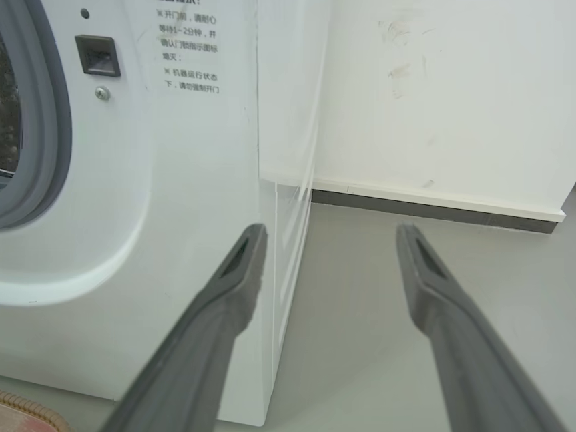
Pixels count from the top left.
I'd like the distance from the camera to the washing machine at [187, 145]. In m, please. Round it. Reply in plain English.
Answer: The z-distance from the camera to the washing machine at [187, 145] is 0.21 m.
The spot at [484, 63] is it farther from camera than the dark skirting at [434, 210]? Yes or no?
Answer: No
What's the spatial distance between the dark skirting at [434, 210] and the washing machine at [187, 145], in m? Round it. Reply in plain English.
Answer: From the dark skirting at [434, 210] to the washing machine at [187, 145] it is 0.81 m.
